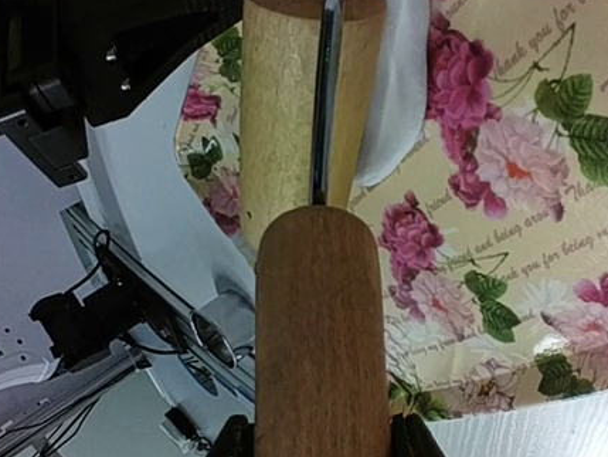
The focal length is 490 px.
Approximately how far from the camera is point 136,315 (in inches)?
22.50

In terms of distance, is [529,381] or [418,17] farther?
[529,381]

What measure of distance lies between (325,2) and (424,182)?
87 millimetres

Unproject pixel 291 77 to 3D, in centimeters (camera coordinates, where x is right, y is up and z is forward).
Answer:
(-0.3, 3.8, 12.1)

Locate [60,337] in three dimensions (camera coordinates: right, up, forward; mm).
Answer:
(-268, -122, 487)

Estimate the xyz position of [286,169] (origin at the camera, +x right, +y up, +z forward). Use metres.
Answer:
(-0.005, 0.017, 0.142)

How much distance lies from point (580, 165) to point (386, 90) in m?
0.07

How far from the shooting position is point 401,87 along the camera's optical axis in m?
0.15

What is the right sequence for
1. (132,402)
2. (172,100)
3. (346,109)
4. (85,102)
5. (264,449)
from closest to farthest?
(264,449) < (346,109) < (85,102) < (172,100) < (132,402)

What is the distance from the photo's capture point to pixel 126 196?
0.47 meters

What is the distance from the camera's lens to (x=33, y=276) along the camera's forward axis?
670 millimetres

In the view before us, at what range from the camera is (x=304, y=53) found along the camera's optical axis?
0.379ft

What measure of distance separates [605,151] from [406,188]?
0.268 ft

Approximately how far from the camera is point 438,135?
0.16 m

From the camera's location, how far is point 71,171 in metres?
0.18

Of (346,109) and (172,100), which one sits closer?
(346,109)

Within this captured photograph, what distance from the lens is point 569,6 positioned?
0.350 feet

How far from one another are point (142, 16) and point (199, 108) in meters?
0.10

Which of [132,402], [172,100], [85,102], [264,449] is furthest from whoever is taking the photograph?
[132,402]

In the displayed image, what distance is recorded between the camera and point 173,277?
0.49 meters

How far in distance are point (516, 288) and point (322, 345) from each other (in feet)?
0.39

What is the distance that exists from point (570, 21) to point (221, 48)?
6.49 inches

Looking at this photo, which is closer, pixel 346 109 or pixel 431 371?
pixel 346 109
